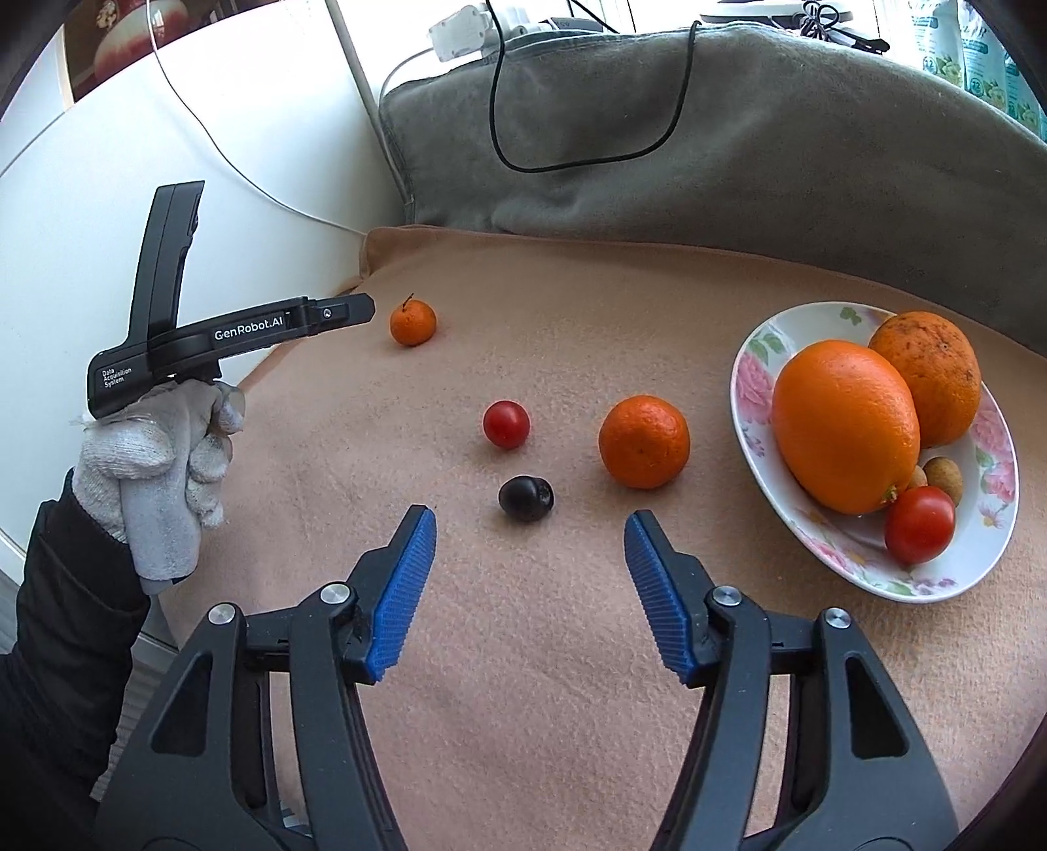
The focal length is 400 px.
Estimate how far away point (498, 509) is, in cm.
19.0
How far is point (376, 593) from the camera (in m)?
0.07
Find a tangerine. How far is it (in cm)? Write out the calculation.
Pixel: (645, 438)
Edge pixels: (644, 395), (644, 489)
Size in the image = 489 - 395 = 94 px
Actual size ≈ 4.0 cm
Distance = focal length · actual size / size in the image = 400 · 4.0 / 94 = 17.0 cm
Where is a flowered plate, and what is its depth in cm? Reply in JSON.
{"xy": [849, 544], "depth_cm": 11.1}
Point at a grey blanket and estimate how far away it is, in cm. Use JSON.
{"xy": [812, 152], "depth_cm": 16.4}
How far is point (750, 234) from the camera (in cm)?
23.6
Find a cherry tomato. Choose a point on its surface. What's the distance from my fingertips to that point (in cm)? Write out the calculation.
Where the fingertips would meet: pixel (529, 524), depth ≈ 12.9 cm
Cherry tomato: pixel (507, 423), depth ≈ 20.4 cm
Forward = object depth - fingertip depth = 20.4 - 12.9 = 7.5 cm
Right of the fingertips ≈ -1.0 cm
Down from the fingertips ≈ -3.1 cm
Straight-line distance = √(forward² + right² + down²) = √(7.5² + (-1.0)² + (-3.1)²) = 8.2 cm
